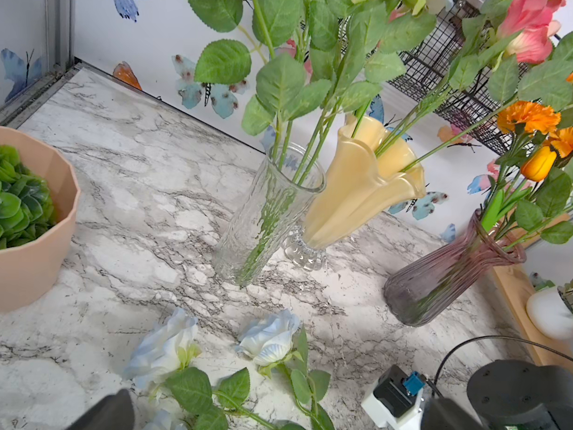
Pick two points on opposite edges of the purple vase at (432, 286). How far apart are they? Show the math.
True span ≈ 19.5 cm
Edges: (395, 315), (494, 240)
Span in the image = √((494 − 395)² + (315 − 240)²) = 124 px
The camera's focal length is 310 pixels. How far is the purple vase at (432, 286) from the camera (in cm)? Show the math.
Distance = focal length × true span ÷ span in the image = 310 × 19.5 ÷ 124 = 48.8 cm
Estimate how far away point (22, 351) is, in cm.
30.1
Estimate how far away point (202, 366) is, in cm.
37.3
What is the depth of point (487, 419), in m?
0.22
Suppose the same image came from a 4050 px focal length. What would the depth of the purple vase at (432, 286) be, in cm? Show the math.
Distance = focal length × true span ÷ span in the image = 4050 × 19.5 ÷ 124 = 636.9 cm
